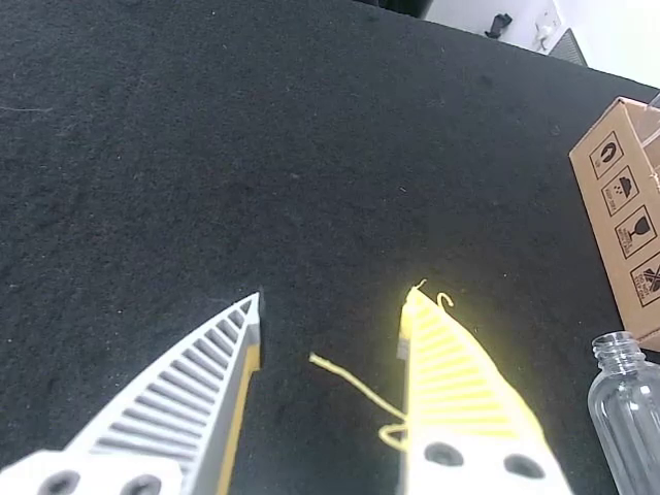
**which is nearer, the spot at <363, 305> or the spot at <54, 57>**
The spot at <363, 305>.

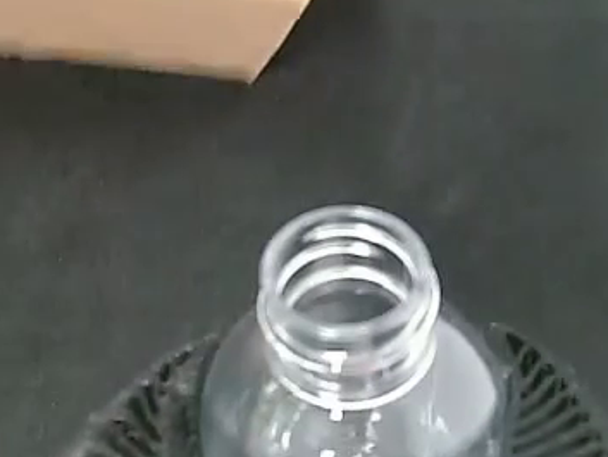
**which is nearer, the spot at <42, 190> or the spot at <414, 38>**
The spot at <42, 190>.

